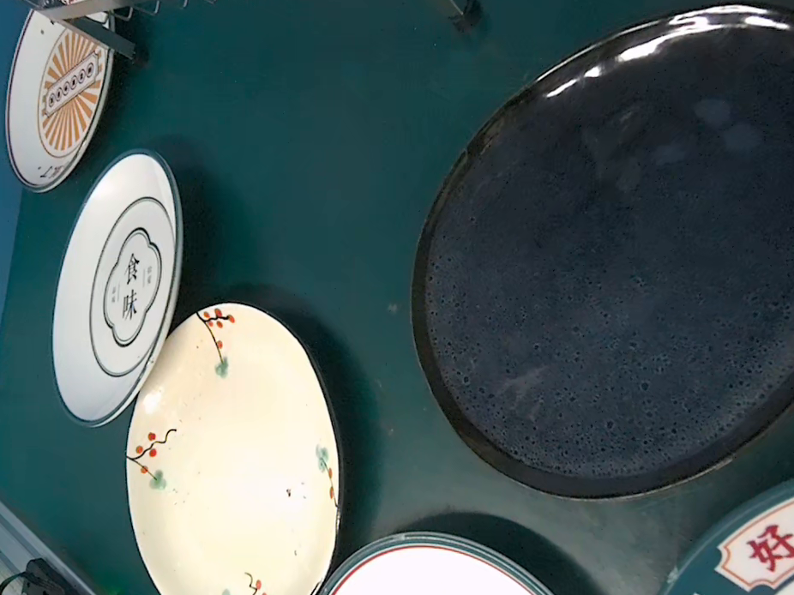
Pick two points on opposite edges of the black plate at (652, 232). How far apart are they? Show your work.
Actual span ~ 16.2 cm
Opposite edges: (531, 85), (787, 405)
Span in the image = sqrt((787 - 531)**2 + (405 - 85)**2) = 410 px
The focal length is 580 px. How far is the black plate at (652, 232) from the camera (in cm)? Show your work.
Distance from the camera = focal length * actual span / span in the image = 580 * 16.2 / 410 = 22.9 cm
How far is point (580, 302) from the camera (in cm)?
25.0
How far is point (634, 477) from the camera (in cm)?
22.7
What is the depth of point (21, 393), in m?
0.578
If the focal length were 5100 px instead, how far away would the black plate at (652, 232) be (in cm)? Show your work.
Distance from the camera = focal length * actual span / span in the image = 5100 * 16.2 / 410 = 201.5 cm
